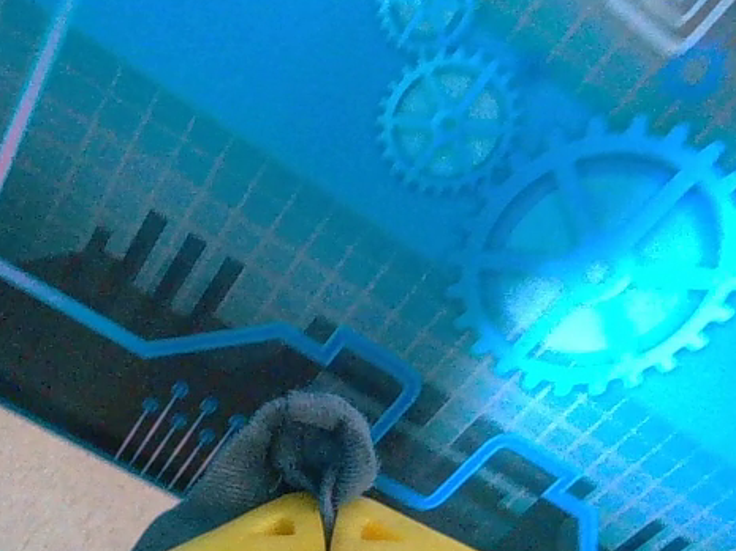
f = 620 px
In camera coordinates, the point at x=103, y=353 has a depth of 64.5 cm.
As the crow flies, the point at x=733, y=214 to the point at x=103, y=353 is 63.8 cm.
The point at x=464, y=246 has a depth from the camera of 60.0 cm.
